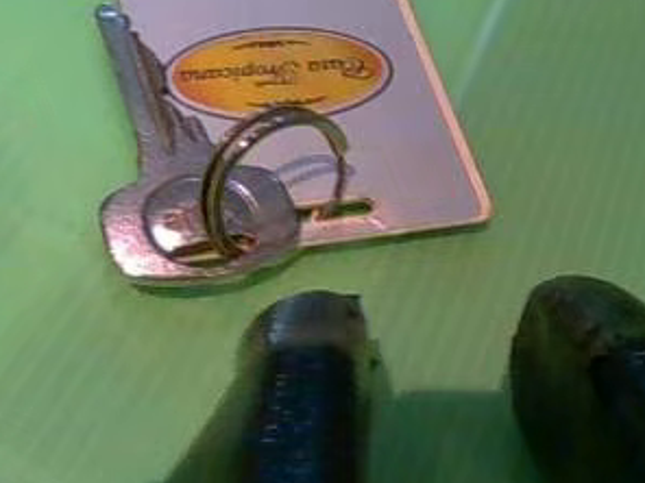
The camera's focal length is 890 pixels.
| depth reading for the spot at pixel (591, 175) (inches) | 6 |
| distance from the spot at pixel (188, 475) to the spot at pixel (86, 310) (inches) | 2 |
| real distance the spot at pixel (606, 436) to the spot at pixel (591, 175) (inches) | 4 |
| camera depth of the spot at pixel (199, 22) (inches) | 6 |
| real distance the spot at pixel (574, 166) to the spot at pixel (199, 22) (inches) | 3 |
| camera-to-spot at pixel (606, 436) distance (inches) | 3 |
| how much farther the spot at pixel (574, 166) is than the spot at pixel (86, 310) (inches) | 1 |
